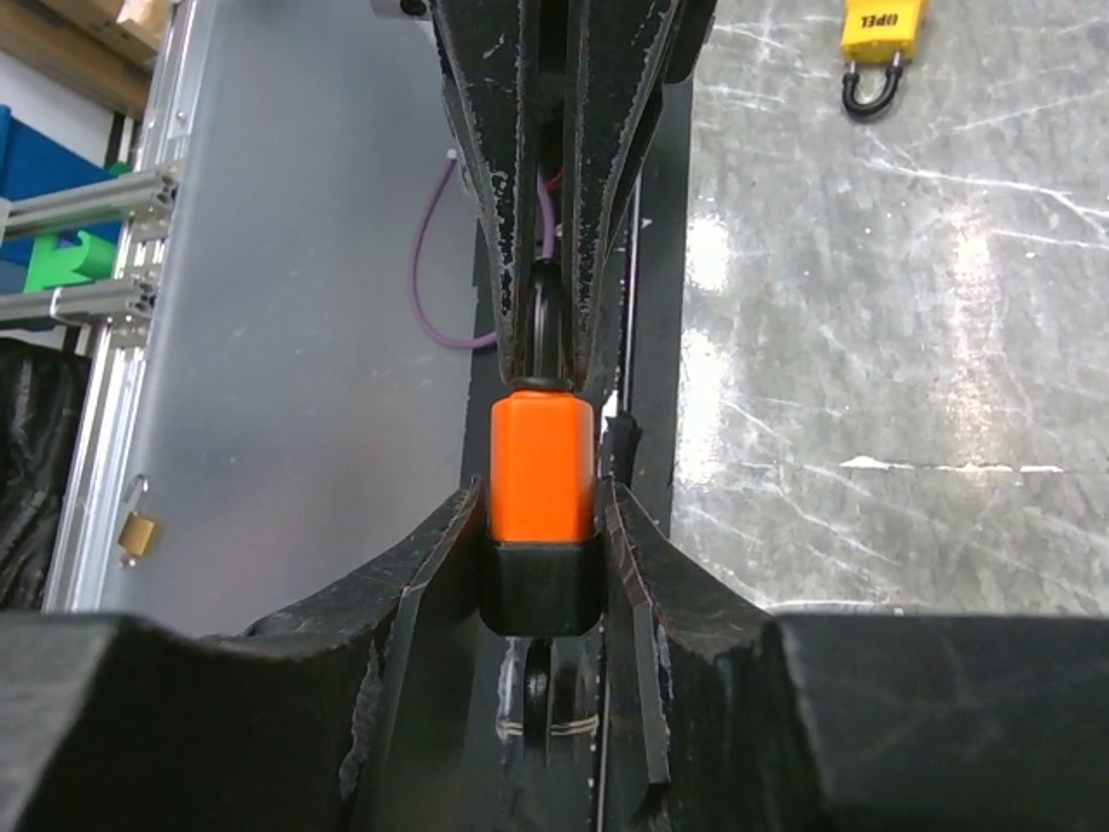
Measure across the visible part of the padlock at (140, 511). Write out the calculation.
Real size: about 7.9 cm
Edges: (134, 564), (145, 478)
Size in pixels = sqrt((145 - 134)^2 + (564 - 478)^2) = 87 px
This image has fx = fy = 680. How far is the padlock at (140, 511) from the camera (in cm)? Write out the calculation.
Distance from the camera = focal length * real size / size in pixels = 680 * 7.9 / 87 = 61.7 cm
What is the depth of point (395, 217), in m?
0.58
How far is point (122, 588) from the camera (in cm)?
62.1
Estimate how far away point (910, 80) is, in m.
0.44
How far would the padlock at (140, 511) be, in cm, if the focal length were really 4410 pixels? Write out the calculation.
Distance from the camera = focal length * real size / size in pixels = 4410 * 7.9 / 87 = 400.4 cm
